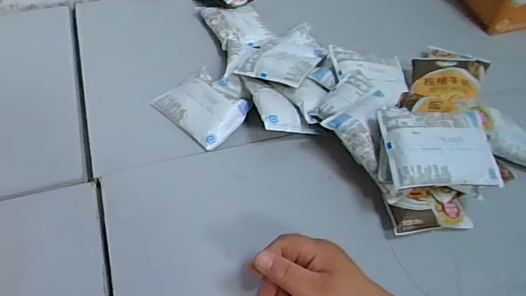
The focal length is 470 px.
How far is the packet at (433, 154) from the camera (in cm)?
52.8
